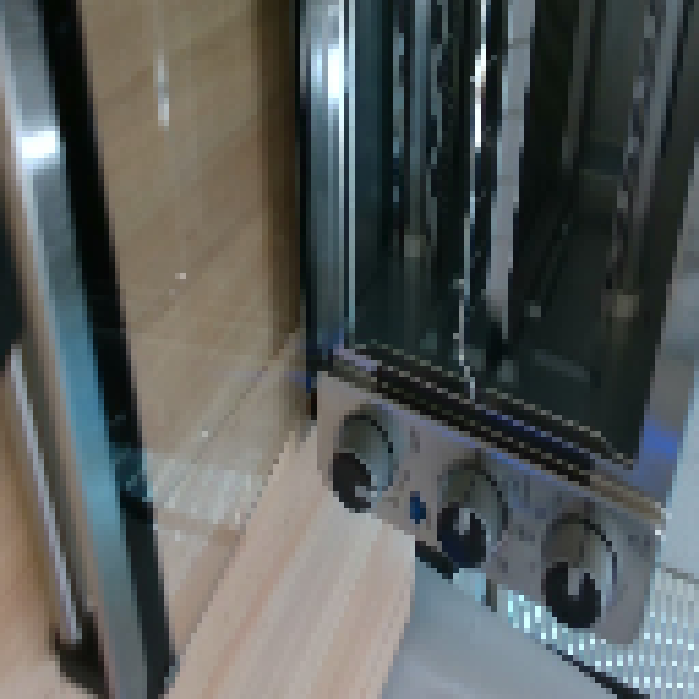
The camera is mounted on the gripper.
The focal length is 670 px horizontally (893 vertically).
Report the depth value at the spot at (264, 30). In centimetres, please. Roughly 32.3 centimeters.
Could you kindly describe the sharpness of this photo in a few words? Blurry and low in detail
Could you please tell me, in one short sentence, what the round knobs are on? The knobs are on the silvery front panel of the oven.
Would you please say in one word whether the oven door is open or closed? Open
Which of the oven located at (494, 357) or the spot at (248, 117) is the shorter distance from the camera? The spot at (248, 117).
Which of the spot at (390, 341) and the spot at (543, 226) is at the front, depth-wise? The spot at (390, 341).
